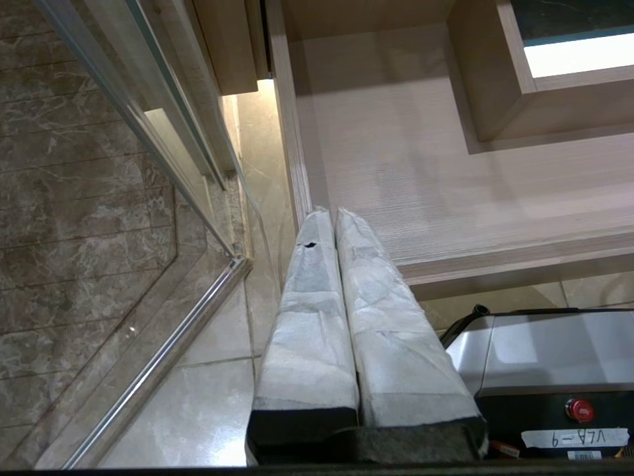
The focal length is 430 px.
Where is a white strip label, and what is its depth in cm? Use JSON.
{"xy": [576, 438], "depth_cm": 51.9}
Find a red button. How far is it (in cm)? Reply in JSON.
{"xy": [579, 410], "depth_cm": 51.5}
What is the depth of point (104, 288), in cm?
78.5
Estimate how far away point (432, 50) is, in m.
0.619
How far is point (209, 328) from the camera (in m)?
0.789
